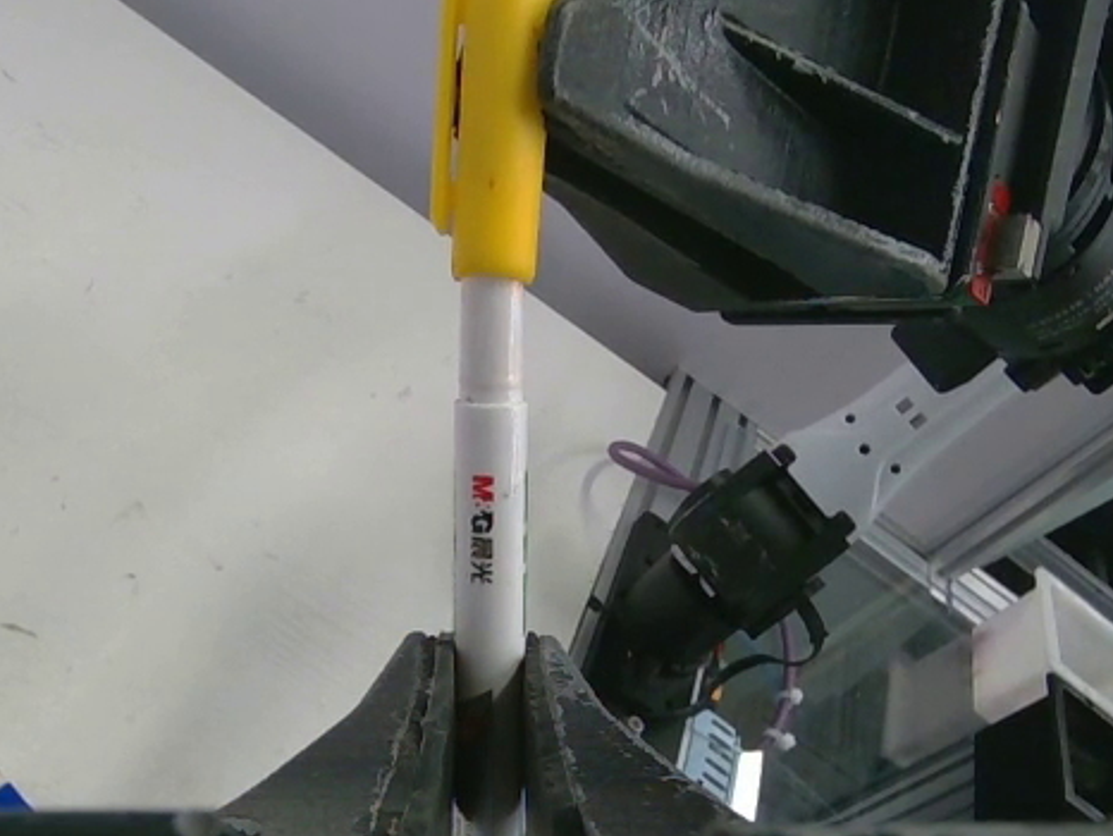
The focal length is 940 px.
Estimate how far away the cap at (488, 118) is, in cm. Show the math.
True size: about 1.5 cm
Opposite edges: (434, 114), (544, 123)
Size in the image = sqrt((544 - 434)^2 + (123 - 114)^2) = 110 px
Distance from the camera = focal length * true size / size in the image = 940 * 1.5 / 110 = 12.8 cm
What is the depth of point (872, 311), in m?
0.165
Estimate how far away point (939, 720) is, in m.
0.729
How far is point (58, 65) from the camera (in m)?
0.637
